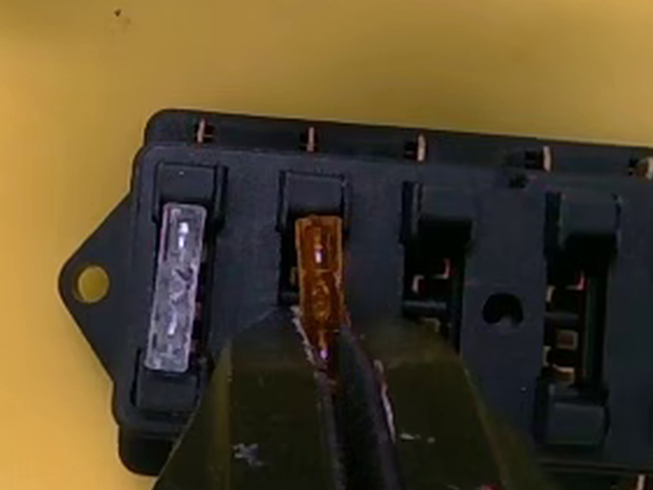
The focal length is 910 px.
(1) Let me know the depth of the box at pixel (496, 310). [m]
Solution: 0.110 meters
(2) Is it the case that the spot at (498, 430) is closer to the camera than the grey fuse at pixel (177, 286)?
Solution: Yes
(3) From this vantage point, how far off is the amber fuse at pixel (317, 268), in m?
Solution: 0.102 meters
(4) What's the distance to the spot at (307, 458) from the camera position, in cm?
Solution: 6.7 centimeters
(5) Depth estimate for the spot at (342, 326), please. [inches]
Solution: 3.8 inches
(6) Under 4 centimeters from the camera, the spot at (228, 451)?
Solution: No
